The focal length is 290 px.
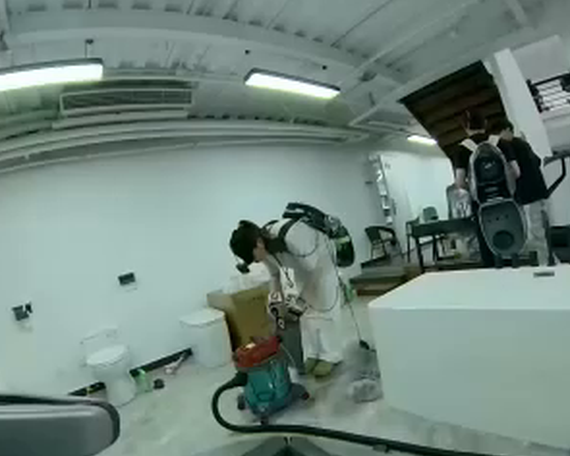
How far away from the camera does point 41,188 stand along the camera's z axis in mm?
2466

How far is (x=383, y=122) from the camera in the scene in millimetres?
4657

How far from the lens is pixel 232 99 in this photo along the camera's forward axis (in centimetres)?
339.3

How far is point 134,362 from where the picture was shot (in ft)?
8.451

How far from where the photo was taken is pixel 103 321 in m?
2.523

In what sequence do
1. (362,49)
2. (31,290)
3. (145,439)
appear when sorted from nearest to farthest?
1. (145,439)
2. (31,290)
3. (362,49)

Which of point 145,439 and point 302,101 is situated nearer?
point 145,439

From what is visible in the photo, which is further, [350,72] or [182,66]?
[350,72]

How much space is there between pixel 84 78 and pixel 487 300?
2.719m

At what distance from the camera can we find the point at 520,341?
2.534 ft

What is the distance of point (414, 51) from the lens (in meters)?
3.066

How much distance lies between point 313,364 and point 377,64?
3.302 meters

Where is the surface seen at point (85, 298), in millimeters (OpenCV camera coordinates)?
(-1964, 617, 2483)

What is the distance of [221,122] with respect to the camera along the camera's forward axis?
127.56 inches

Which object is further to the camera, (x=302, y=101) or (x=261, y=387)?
(x=302, y=101)

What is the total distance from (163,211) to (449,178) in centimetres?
656.3

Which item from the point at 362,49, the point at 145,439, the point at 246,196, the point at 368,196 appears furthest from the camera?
the point at 368,196

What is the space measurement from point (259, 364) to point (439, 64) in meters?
3.725

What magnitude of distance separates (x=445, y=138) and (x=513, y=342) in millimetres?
4292

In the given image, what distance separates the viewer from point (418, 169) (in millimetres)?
6055

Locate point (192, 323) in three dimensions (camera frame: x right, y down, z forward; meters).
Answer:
(-0.848, 0.843, 2.460)

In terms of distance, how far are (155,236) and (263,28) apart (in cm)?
224.6

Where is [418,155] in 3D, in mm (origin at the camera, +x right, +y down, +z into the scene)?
(2905, -1674, 6172)
